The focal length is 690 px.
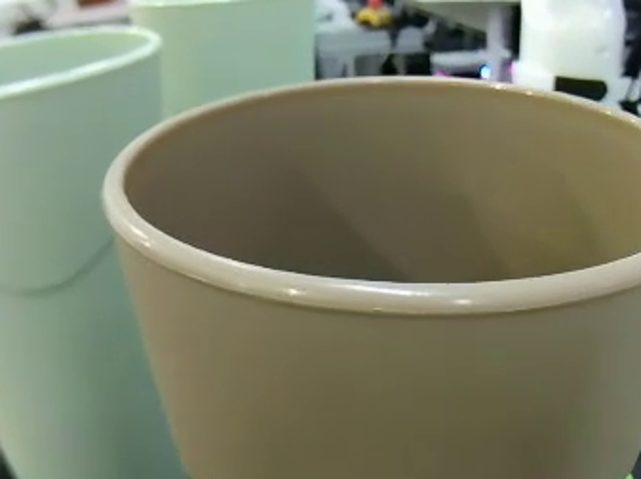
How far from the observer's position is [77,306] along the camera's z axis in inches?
7.01

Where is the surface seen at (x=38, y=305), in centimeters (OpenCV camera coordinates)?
(-7.4, 1.7, 17.2)

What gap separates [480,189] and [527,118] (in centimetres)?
1.6

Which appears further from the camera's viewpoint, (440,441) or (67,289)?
(67,289)

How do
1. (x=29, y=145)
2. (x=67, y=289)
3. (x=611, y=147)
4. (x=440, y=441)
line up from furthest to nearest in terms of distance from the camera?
1. (x=67, y=289)
2. (x=29, y=145)
3. (x=611, y=147)
4. (x=440, y=441)

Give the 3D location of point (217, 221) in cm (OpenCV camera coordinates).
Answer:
(-1.7, -0.3, 11.6)

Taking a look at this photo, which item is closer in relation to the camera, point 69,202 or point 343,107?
point 343,107

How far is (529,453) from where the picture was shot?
0.222ft

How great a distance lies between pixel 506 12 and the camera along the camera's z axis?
2147 millimetres

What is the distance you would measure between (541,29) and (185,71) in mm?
481

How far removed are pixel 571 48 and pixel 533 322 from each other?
65.6 centimetres

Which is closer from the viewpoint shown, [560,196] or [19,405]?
[560,196]

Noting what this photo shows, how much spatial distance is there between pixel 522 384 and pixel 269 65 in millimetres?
251

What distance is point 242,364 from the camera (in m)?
0.067

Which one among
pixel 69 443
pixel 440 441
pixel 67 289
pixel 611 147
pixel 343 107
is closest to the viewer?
pixel 440 441

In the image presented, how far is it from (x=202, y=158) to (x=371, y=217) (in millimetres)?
35

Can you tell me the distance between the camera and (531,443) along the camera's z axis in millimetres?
67

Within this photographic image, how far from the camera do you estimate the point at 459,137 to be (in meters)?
0.124

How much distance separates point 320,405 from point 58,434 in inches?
6.23

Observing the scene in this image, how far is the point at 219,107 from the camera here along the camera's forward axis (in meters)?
0.113

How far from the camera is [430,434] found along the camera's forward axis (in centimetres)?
6.5

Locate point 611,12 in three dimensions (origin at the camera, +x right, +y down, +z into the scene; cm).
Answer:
(29.0, -23.2, 63.5)

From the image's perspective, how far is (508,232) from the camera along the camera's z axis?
12.3cm
